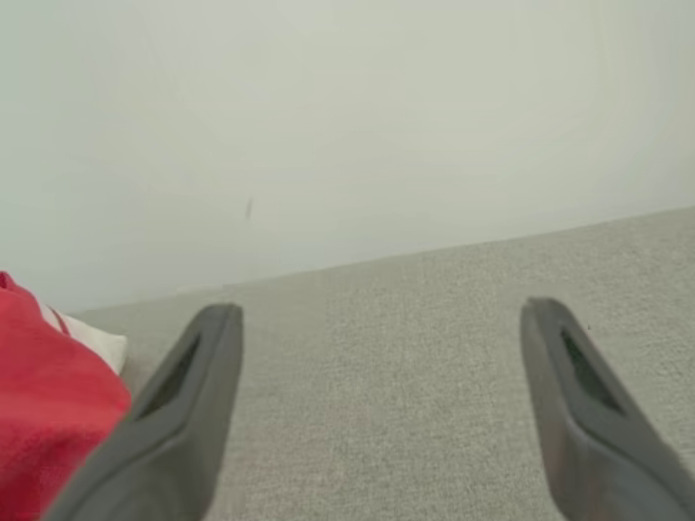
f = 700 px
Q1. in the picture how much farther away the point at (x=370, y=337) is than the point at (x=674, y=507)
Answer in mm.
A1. 293

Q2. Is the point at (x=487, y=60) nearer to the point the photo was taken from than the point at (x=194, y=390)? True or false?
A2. False.

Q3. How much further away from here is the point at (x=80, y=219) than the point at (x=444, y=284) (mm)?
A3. 240

